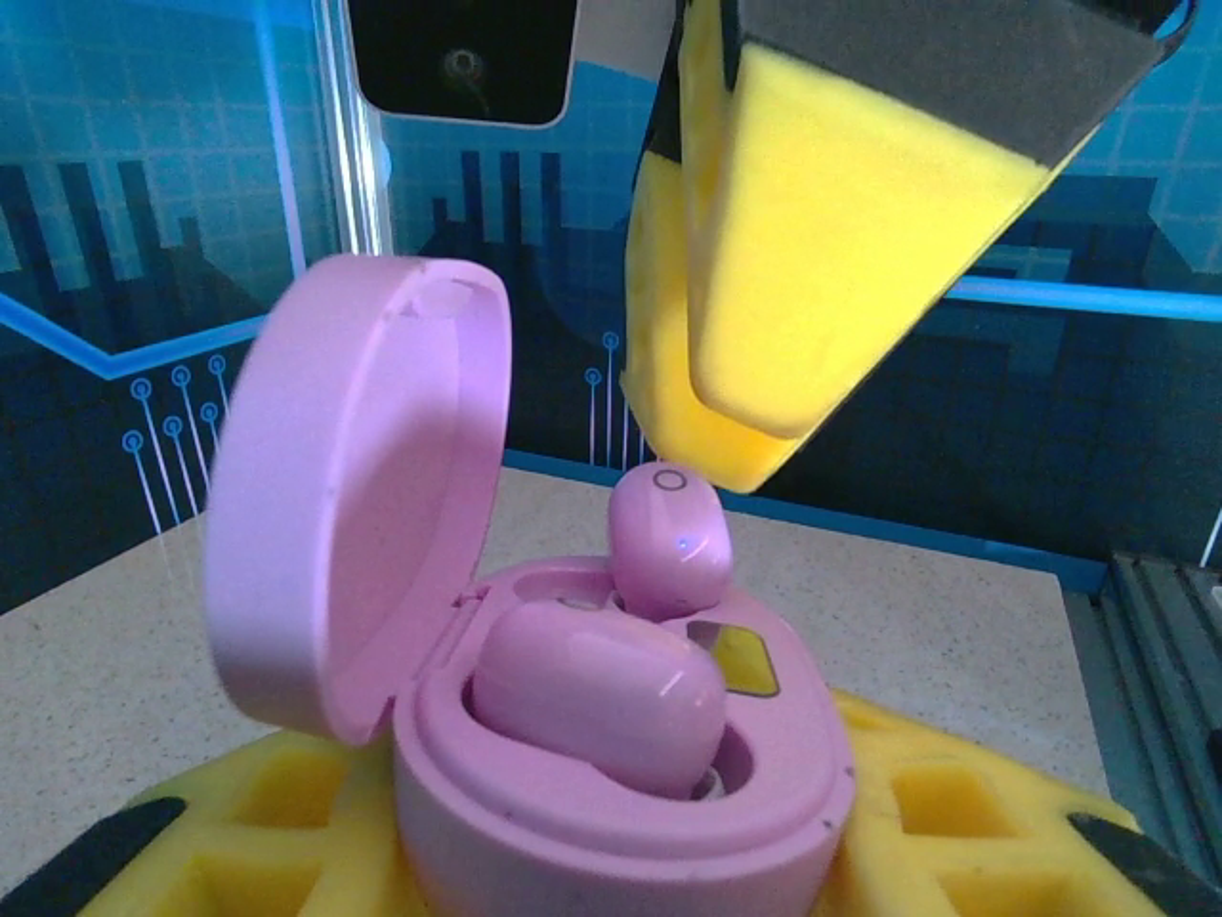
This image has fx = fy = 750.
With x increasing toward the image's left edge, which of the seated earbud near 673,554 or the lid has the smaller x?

the seated earbud

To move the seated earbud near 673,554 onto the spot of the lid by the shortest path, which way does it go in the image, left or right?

left

